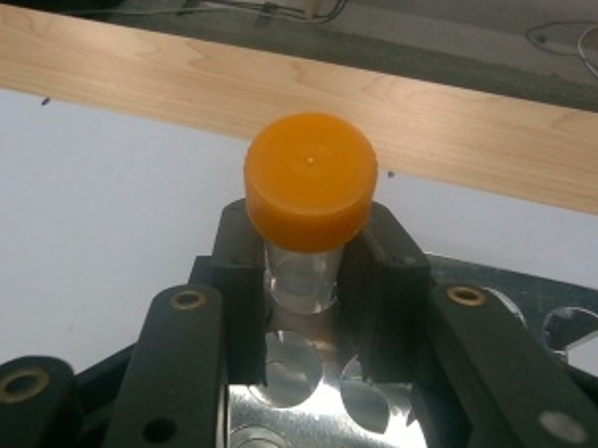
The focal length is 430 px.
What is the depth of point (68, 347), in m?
0.177
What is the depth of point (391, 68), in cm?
131.1
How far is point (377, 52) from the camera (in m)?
1.348
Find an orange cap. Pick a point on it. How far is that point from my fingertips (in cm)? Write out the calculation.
Where the fingertips would meet: at (305, 263), depth ≈ 11.2 cm
Orange cap: at (309, 161), depth ≈ 5.7 cm
Ahead = object depth − fingertip depth = 5.7 − 11.2 = -5.5 cm
Right of the fingertips ≈ -0.4 cm
Down from the fingertips ≈ -1.7 cm
Straight-line distance = √(ahead² + right² + down²) = √((-5.5)² + (-0.4)² + (-1.7)²) = 5.8 cm
